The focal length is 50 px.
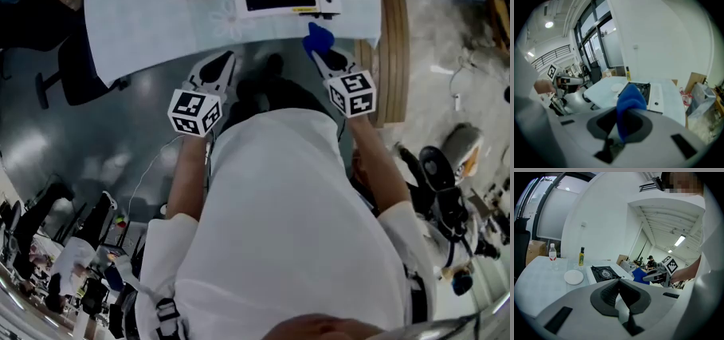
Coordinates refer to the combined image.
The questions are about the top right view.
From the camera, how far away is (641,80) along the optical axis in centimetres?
63.1

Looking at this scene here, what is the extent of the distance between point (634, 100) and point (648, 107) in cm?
19.9

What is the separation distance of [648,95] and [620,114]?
10.73 inches

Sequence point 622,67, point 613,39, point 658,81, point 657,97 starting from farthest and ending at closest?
point 622,67, point 613,39, point 658,81, point 657,97

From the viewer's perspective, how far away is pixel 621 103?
99mm

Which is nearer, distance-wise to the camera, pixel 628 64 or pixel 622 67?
pixel 628 64

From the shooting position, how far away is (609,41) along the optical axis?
4.765ft

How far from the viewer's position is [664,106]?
25.6 cm

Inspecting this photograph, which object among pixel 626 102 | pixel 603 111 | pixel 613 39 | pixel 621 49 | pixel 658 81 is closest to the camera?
pixel 603 111

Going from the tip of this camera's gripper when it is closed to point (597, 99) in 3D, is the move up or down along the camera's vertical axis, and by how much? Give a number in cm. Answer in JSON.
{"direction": "down", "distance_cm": 13.7}

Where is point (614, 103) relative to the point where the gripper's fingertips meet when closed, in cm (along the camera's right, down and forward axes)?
(-5.2, 13.2, 30.0)

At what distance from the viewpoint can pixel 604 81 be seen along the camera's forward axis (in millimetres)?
862

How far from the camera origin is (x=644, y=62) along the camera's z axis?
3.349ft

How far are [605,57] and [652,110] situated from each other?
7.175 ft

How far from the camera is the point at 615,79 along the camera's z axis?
832 millimetres

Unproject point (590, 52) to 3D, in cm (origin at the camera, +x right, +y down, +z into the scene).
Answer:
(-162.0, -159.7, 214.6)

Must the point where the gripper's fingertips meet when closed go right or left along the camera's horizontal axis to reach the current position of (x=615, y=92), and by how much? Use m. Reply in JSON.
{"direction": "left", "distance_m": 0.049}

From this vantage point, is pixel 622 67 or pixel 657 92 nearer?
pixel 657 92

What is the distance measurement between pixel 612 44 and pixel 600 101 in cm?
181.7

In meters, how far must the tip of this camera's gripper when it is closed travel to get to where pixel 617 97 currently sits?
0.255

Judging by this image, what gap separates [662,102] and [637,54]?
1.093 metres

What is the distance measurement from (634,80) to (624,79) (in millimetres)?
181

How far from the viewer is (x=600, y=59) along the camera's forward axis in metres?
2.108

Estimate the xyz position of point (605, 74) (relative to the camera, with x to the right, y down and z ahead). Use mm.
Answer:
(-565, -277, 1720)

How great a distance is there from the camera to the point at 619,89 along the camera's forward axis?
1.772 ft

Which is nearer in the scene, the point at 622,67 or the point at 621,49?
the point at 621,49

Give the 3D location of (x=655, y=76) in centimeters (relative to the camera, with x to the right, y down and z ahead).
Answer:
(83.0, -14.5, 104.4)
